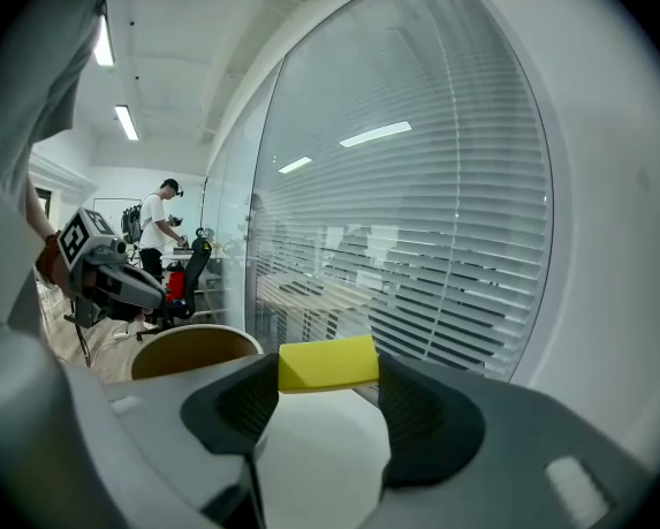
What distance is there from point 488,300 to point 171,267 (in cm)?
272.0

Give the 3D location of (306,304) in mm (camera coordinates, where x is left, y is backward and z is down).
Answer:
(79, -585, 138)

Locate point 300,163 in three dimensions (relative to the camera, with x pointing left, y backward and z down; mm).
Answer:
(114, -610, -388)

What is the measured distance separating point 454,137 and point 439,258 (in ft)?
0.871

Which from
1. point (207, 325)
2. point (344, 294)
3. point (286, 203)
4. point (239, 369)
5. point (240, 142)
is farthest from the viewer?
point (240, 142)

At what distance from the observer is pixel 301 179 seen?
604 millimetres

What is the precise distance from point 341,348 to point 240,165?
1.483 meters

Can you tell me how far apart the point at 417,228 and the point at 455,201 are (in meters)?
0.096

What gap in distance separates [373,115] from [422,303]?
503 mm

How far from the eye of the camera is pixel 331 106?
1.611ft

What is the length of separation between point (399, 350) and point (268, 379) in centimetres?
35.2

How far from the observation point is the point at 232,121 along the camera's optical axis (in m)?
1.613

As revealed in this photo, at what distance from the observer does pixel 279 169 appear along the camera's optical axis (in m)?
0.715

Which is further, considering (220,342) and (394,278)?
(394,278)

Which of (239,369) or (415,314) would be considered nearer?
(239,369)

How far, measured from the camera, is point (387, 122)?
0.372m

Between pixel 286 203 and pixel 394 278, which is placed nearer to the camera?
pixel 394 278

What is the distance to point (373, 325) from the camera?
0.406 m

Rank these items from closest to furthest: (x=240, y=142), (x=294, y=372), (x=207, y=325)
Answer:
(x=294, y=372) → (x=207, y=325) → (x=240, y=142)

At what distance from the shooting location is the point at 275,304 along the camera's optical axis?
73.1cm

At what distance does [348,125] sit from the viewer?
451 millimetres

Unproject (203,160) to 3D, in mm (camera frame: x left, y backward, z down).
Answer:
(2870, -3119, -2384)

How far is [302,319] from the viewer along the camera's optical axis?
23.75 inches
